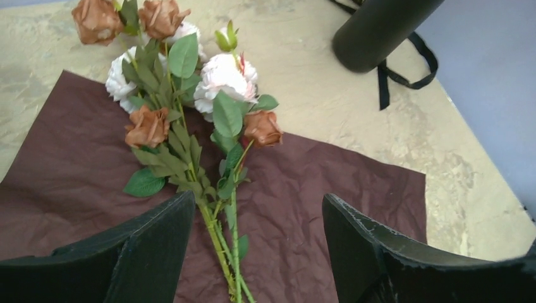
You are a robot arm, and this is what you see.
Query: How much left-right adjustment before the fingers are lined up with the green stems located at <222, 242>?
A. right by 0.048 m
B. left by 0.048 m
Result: B. left by 0.048 m
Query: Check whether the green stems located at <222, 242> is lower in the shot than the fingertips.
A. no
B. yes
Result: B. yes
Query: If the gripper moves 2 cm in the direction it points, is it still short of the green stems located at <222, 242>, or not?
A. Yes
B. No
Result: A. Yes
